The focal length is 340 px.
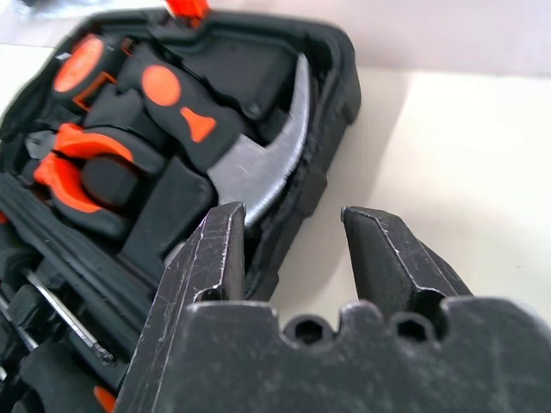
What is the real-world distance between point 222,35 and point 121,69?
0.085m

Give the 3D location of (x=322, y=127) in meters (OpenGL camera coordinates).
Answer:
(0.019, 0.030, -0.126)

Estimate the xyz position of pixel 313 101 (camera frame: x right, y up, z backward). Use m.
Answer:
(0.017, 0.043, -0.137)

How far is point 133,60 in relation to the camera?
0.663ft

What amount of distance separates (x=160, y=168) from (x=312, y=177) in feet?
0.259

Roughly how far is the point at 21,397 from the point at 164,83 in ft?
0.541

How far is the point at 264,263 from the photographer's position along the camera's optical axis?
0.117 metres

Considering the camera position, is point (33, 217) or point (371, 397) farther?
point (33, 217)

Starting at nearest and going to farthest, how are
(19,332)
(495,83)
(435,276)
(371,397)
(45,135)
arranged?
(371,397) < (435,276) < (495,83) < (19,332) < (45,135)

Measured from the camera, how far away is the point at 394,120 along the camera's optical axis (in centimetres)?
14.9

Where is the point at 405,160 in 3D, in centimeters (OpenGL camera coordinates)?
(5.6, 2.0, -14.1)

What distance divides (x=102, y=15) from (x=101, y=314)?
208 mm

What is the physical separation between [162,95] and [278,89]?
0.207 feet

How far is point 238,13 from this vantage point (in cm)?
17.4

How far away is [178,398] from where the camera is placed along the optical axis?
0.046m

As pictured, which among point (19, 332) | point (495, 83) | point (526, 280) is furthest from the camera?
point (19, 332)

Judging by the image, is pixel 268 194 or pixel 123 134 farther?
pixel 123 134

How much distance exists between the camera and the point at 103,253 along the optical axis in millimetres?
154

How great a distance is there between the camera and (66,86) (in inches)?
8.85

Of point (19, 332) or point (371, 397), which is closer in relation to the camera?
point (371, 397)

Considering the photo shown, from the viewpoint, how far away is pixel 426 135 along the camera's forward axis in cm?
14.2

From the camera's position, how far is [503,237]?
11.8cm

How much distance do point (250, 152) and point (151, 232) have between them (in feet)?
0.187
